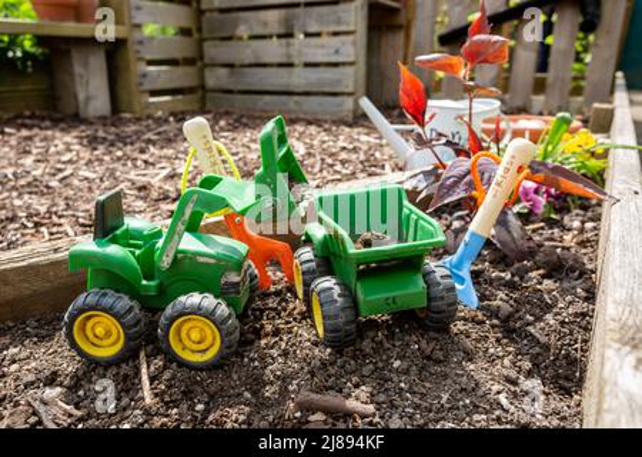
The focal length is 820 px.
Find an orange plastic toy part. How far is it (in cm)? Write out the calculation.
Pixel: (261, 250)
Edges: (226, 214), (293, 280)
Size in pixels = sqrt((293 - 226)^2 + (280 - 214)^2) = 94 px
Real size: about 8.7 cm
Distance = focal length * real size / size in pixels = 820 * 8.7 / 94 = 75.9 cm
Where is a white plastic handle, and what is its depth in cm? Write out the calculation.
Pixel: (502, 184)
Edges: (478, 233), (525, 140)
Size in pixels = sqrt((525 - 478)^2 + (233 - 140)^2) = 104 px
Real size: about 8.8 cm
Distance = focal length * real size / size in pixels = 820 * 8.8 / 104 = 69.4 cm
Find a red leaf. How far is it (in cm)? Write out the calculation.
Pixel: (565, 180)
Edges: (528, 166), (614, 197)
Size in pixels = sqrt((614 - 528)^2 + (197 - 166)^2) = 91 px
Real size: about 8.5 cm
Distance = focal length * real size / size in pixels = 820 * 8.5 / 91 = 76.6 cm
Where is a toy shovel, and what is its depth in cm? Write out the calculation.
Pixel: (487, 219)
Edges: (457, 296), (522, 139)
Size in pixels = sqrt((522 - 457)^2 + (296 - 139)^2) = 170 px
Real size: about 14.8 cm
Distance = focal length * real size / size in pixels = 820 * 14.8 / 170 = 71.4 cm
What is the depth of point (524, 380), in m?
0.670
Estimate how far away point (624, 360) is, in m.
0.553
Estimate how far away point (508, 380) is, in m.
0.667
